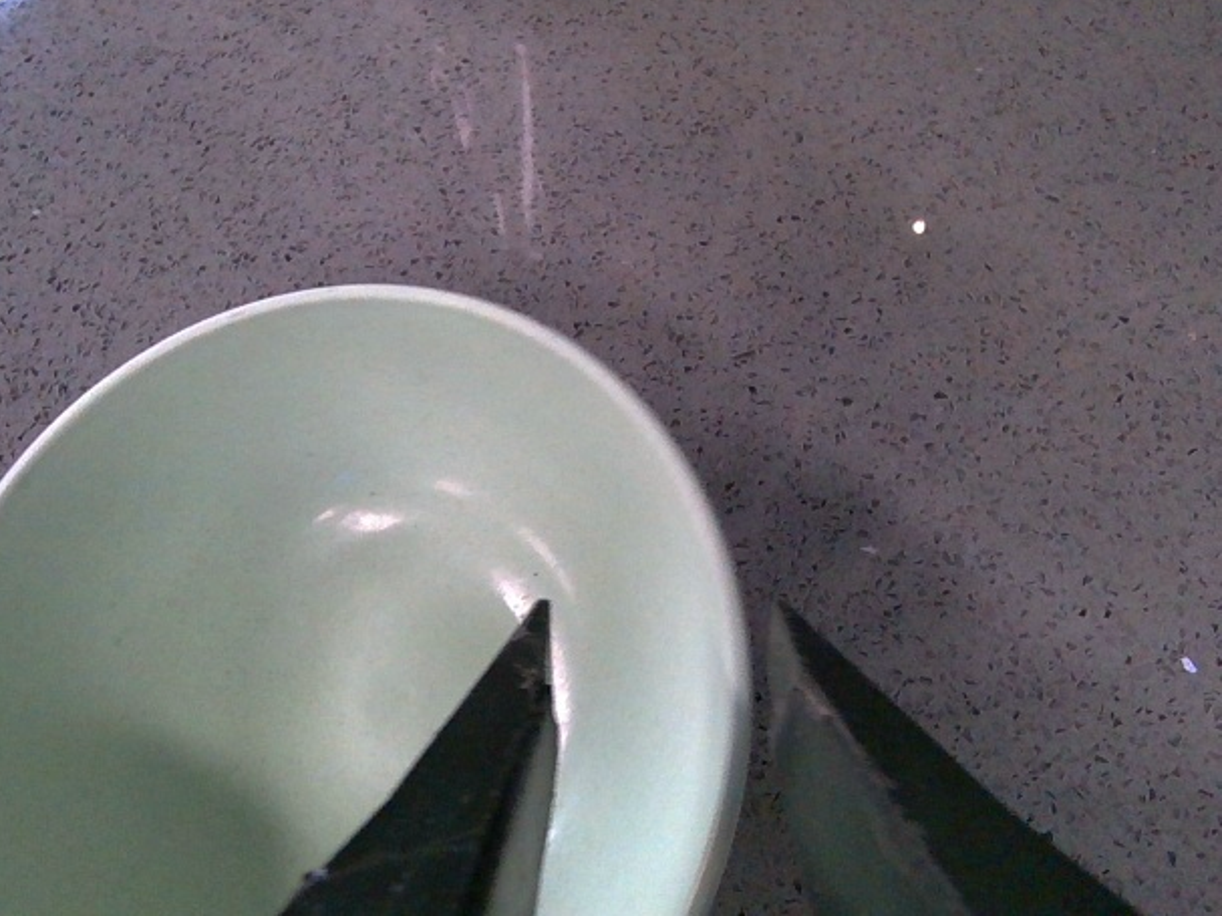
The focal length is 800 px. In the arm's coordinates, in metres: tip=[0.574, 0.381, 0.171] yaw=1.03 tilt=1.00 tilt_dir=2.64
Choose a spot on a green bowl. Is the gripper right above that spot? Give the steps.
Green bowl: pixel (218, 608)
Spot straight below the gripper: (631, 731)
Offset right in the picture: about -0.090 m
Offset up in the picture: about 0.020 m
Picture right, in the arm's axes = (cos(yaw), sin(yaw)) = (cos(1.03), sin(1.03)) = (0.515, 0.857)
Picture up, in the arm's axes = (-sin(yaw), cos(yaw)) = (-0.857, 0.515)
Move = offset right * picture right + offset up * picture up = -0.090 * (0.515, 0.857) + 0.020 * (-0.857, 0.515) = (-0.063, -0.067) m
New position = tip + move = (0.574, 0.381) + (-0.063, -0.067) = (0.511, 0.314) m
Length of the move = sqrt((-0.063)^2 + (-0.067)^2) = 0.092 m
Lined up (within 0.02 m)? 0.092 >= 0.02, so no
